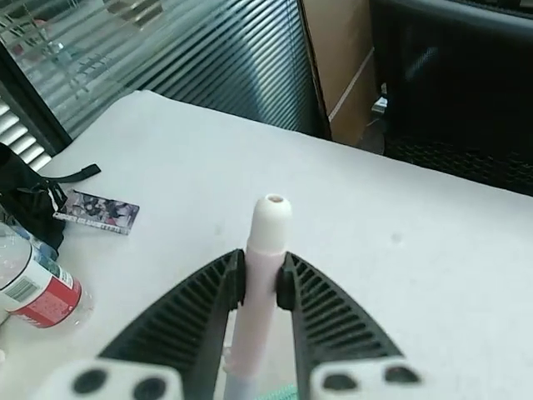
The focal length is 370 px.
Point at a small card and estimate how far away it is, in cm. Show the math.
Position in the image: (101, 211)
Endpoints: (64, 204), (134, 221)
Size in the image = √((134 - 64)² + (221 - 204)²) = 72 px
True size ≈ 9.2 cm
Depth = focal length · true size / size in the image = 370 · 9.2 / 72 = 47.3 cm
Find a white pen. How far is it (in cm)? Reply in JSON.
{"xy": [268, 234], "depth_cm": 13.1}
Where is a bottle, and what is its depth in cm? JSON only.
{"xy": [33, 287], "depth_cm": 35.7}
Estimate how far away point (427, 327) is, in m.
0.365
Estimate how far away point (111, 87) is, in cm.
69.6
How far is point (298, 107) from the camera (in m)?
1.212
